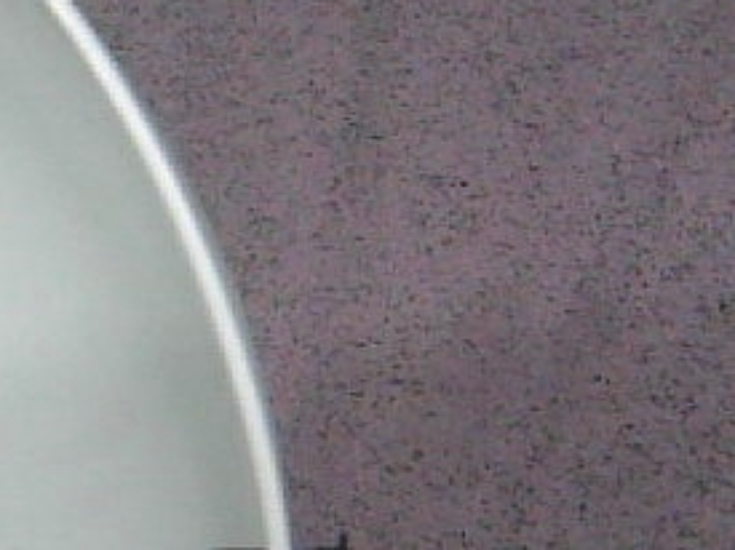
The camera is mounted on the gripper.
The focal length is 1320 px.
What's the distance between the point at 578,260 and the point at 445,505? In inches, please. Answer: 4.4 inches
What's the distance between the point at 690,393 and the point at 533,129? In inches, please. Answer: 4.9 inches
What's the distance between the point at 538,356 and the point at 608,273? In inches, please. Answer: 1.8 inches
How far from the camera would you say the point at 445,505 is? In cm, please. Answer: 40.9 centimeters
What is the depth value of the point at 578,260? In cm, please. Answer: 47.3 centimeters
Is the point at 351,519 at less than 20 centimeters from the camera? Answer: no
